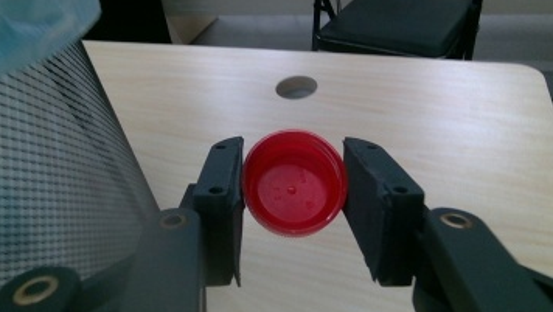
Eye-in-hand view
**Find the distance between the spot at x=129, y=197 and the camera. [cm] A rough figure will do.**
19 centimeters.

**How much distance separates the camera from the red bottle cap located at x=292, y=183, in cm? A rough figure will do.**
10 centimeters.

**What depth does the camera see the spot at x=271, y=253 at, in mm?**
252 millimeters.

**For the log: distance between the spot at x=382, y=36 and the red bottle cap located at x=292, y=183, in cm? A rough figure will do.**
97 centimeters.

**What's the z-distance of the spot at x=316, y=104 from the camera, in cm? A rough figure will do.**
38 centimeters.

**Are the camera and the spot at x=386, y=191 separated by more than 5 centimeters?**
Yes.

